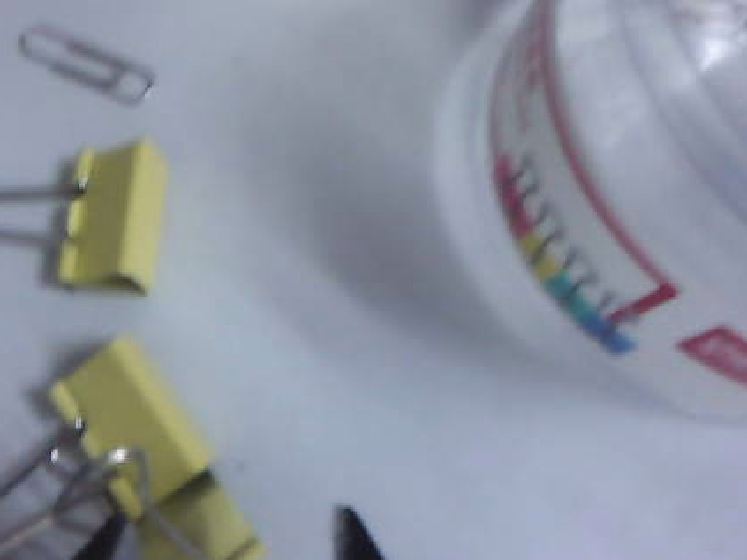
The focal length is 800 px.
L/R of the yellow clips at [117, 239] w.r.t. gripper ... left
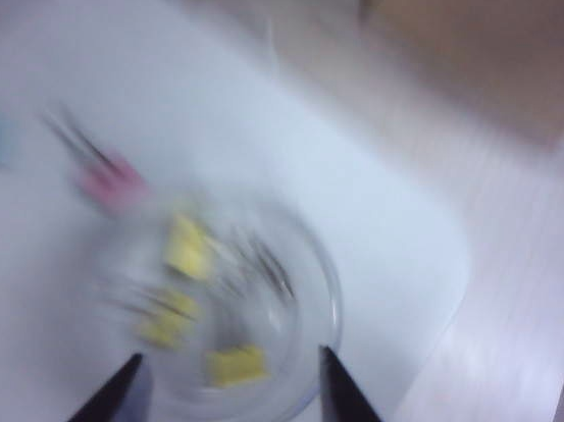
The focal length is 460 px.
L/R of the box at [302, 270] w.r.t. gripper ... right
